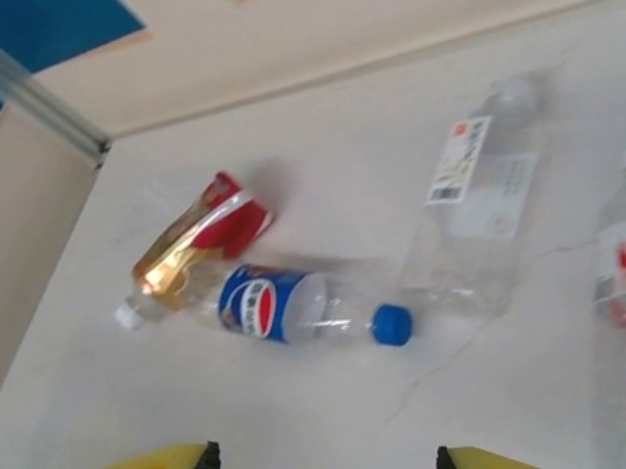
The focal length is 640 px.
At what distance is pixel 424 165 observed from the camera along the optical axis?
0.572 meters

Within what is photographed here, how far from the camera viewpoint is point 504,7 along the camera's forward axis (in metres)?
0.606

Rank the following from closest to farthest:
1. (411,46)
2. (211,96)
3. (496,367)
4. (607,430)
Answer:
(607,430), (496,367), (411,46), (211,96)

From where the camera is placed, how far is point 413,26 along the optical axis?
2.143 feet

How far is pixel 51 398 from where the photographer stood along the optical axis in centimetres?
70.6

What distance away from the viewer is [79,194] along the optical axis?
3.225 ft

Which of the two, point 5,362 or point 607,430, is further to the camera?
point 5,362

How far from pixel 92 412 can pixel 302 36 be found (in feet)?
1.501

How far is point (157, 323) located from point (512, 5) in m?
0.471

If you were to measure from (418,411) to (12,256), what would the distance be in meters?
0.662

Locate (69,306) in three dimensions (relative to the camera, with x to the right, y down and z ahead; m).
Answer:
(-0.297, 0.089, 0.780)

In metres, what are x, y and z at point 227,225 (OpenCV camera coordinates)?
(-0.081, -0.008, 0.610)

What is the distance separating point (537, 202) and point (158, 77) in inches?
21.04

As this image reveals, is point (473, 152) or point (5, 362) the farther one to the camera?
point (5, 362)

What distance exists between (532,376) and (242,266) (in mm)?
264

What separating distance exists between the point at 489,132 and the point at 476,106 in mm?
87

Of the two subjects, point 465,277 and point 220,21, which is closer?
point 465,277

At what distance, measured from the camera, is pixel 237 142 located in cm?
75.9

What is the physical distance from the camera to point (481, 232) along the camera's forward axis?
50.1 centimetres

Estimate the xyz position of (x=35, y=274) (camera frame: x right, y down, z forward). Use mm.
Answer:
(-395, 57, 910)

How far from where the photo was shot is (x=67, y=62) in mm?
851

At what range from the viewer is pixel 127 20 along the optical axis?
0.751 meters

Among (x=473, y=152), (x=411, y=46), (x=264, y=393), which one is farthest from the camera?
(x=411, y=46)
